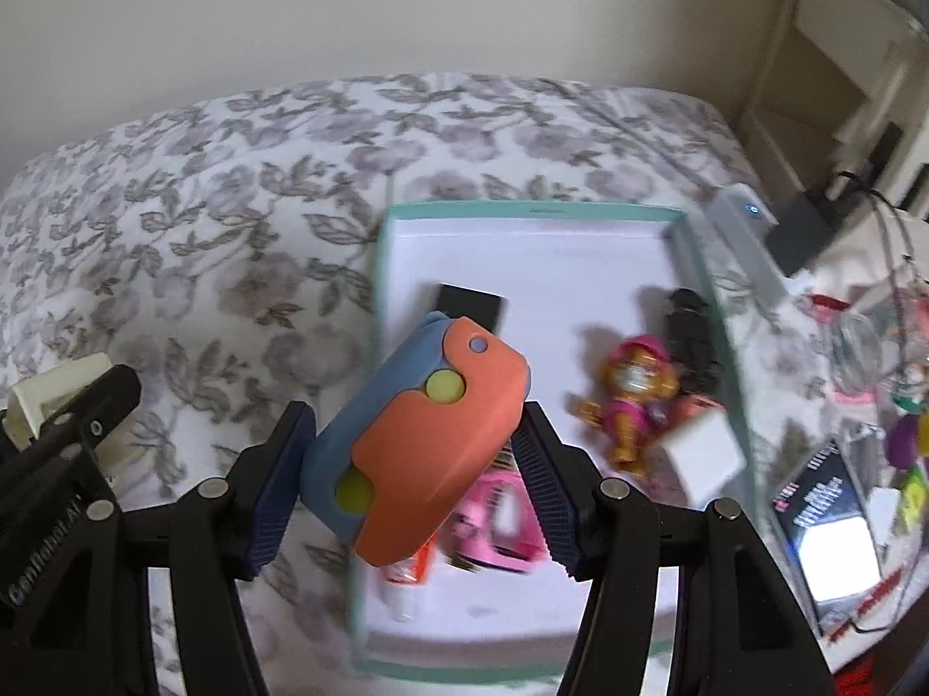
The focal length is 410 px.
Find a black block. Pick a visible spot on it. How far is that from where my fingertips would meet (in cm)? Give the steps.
Where the fingertips would meet: at (412, 413), depth ≈ 12.9 cm
Black block: at (471, 301), depth ≈ 23.7 cm
Ahead = object depth − fingertip depth = 23.7 − 12.9 = 10.8 cm
Right of the fingertips ≈ 3.5 cm
Down from the fingertips ≈ -3.6 cm
Straight-line distance = √(ahead² + right² + down²) = √(10.8² + 3.5² + (-3.6)²) = 11.9 cm
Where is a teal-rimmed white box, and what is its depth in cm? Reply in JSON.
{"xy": [534, 212], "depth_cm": 28.2}
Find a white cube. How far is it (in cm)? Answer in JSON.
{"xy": [703, 444], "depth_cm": 15.9}
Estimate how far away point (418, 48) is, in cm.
42.2
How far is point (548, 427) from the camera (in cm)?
10.1
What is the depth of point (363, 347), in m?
0.267
